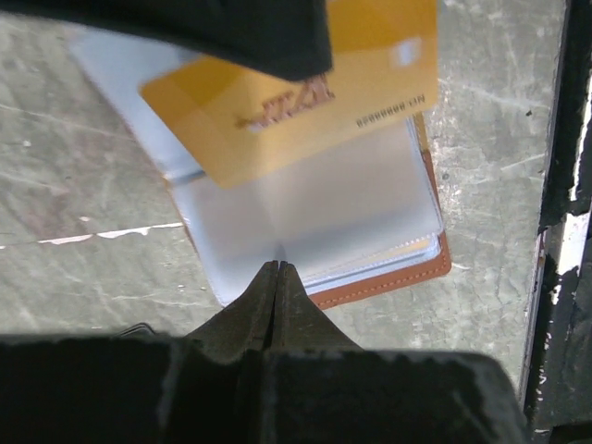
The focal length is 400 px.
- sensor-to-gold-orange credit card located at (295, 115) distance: 12.9 centimeters
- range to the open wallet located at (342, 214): 15.4 centimeters
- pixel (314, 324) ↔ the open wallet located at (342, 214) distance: 7.2 centimeters
